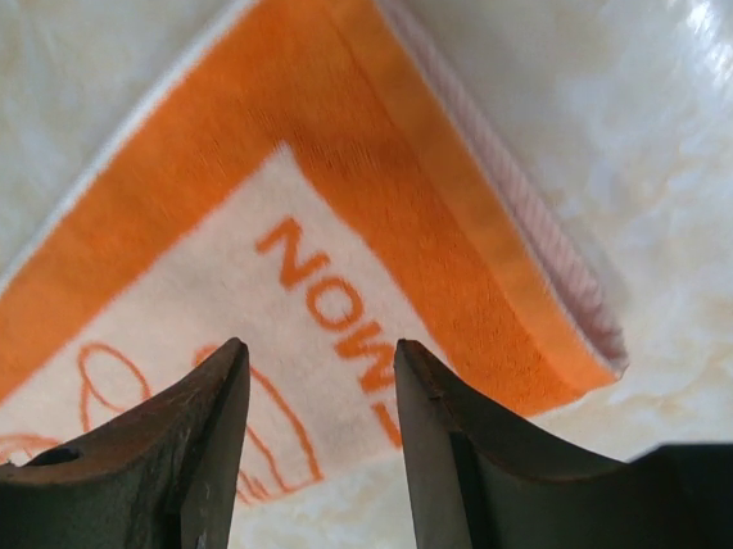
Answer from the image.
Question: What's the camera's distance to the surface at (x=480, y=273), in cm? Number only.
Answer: 20.5

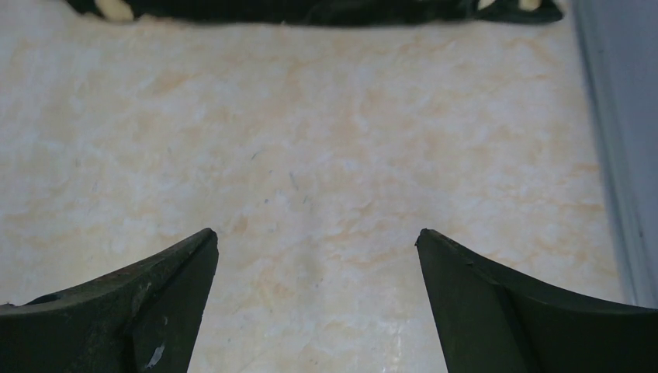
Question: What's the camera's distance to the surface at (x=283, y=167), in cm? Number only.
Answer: 39.5

